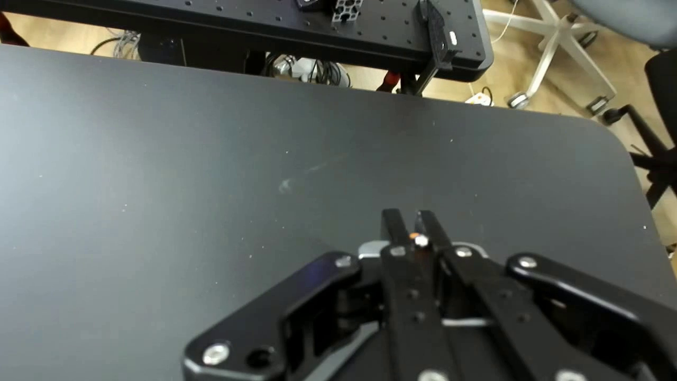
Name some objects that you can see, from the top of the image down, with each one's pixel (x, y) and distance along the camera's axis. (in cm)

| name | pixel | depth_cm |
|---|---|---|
| white swivel chair base | [564, 32] | 158.7 |
| black perforated metal table | [391, 35] | 44.8 |

